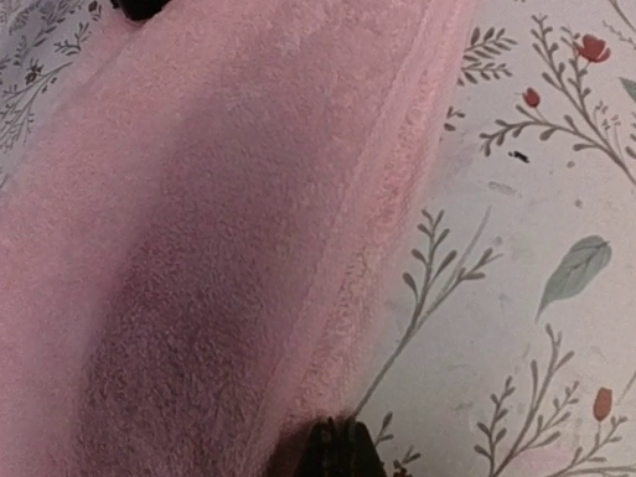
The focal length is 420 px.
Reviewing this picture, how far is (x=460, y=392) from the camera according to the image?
9.4 cm

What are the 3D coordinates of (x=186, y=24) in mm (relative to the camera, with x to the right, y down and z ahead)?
(-49, -77, 135)

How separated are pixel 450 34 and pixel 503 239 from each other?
6.6 cm

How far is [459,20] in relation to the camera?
118 millimetres

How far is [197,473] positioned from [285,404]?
33 millimetres

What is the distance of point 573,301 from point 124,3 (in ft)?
0.57

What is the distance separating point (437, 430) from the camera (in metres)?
0.09

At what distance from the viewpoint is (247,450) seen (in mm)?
98

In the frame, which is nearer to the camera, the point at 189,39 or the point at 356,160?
the point at 356,160

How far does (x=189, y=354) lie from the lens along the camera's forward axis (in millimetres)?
105

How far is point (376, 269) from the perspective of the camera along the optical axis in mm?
105

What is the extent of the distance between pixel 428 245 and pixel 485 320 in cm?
2.4

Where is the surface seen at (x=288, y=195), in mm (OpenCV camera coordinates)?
(-8, -11, 110)

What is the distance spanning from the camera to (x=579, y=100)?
10.3 cm

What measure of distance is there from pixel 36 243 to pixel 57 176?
0.082 ft

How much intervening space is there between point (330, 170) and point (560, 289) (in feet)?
0.22

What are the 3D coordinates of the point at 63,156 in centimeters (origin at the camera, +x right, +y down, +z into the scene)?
(-9.3, -2.9, 13.3)

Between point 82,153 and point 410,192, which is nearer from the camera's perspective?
point 410,192

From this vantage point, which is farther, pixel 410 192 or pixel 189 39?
pixel 189 39

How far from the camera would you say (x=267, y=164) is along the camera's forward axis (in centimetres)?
11.4

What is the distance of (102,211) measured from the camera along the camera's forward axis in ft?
0.41
